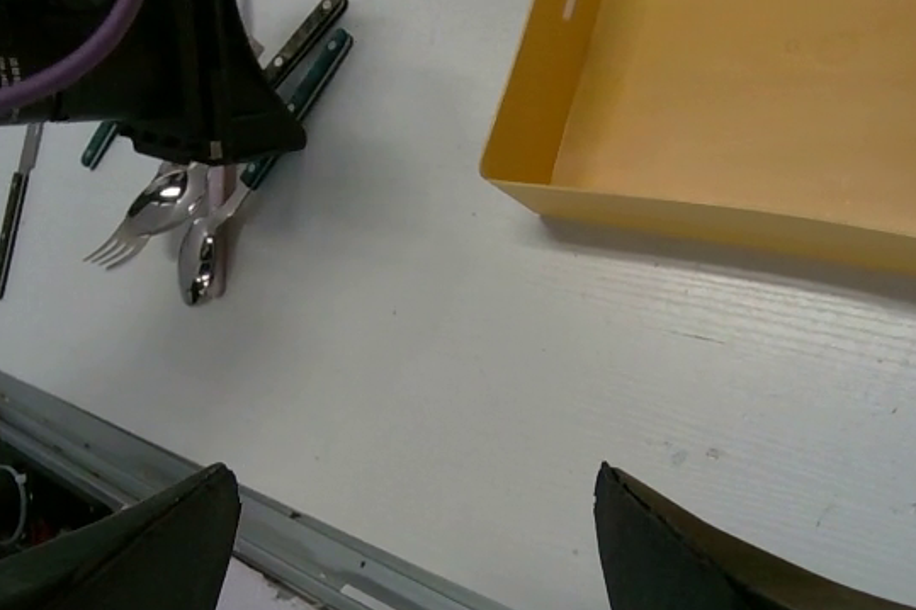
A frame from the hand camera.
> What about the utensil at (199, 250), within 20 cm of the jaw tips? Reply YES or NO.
NO
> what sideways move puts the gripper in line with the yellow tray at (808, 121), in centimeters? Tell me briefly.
About 16.1 cm to the right.
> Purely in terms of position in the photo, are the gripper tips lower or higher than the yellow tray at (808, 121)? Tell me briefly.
In the photo, the gripper tips appear lower than the yellow tray at (808, 121).
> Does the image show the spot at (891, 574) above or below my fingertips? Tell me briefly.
The spot at (891, 574) appears below the fingertips in the image.
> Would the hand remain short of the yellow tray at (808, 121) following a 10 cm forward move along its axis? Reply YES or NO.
YES
